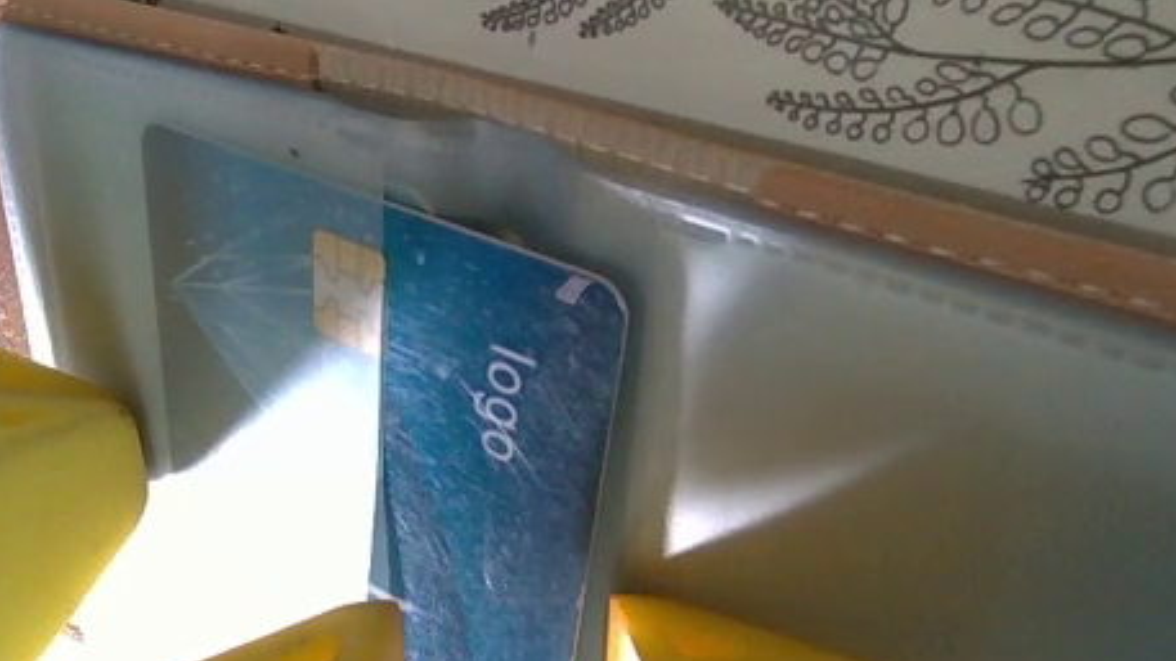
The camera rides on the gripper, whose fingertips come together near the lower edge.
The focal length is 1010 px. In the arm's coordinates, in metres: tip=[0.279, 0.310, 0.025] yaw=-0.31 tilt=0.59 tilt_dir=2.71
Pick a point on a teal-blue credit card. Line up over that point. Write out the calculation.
Teal-blue credit card: pixel (500, 394)
Spot straight below the gripper: (546, 602)
Error right in the image: about -0.005 m
Error up in the image: about 0.023 m
Image right, in the arm's axes = (cos(yaw), sin(yaw)) = (cos(-0.31), sin(-0.31)) = (0.952, -0.305)
Image up, in the arm's axes = (-sin(yaw), cos(yaw)) = (0.305, 0.952)
Move = error right * image right + error up * image up = -0.005 * (0.952, -0.305) + 0.023 * (0.305, 0.952) = (0.002, 0.023) m
New position = tip + move = (0.279, 0.310) + (0.002, 0.023) = (0.281, 0.333) m
Length of the move = sqrt(0.002^2 + 0.023^2) = 0.023 m
Lined up to begin with (within 0.02 m)? 0.023 >= 0.02, so no
